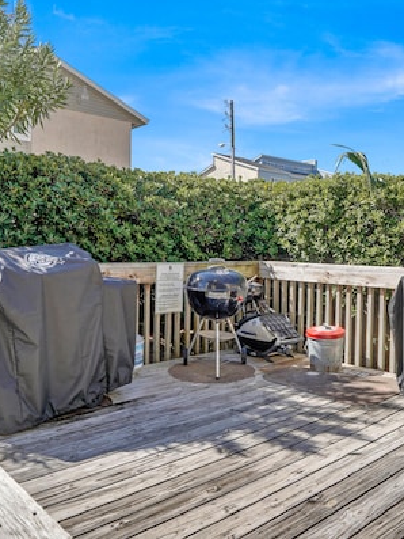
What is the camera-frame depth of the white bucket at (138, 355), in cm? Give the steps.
Opposite edges: (138, 333), (136, 370)
Real size across the view ≈ 30.2 cm
Size in pixels = sqrt((138 - 136)^2 + (370 - 333)^2) = 37 px
Focal length ≈ 470 px
Distance from the camera = focal length * real size / size in pixels = 470 * 30.2 / 37 = 383.6 cm
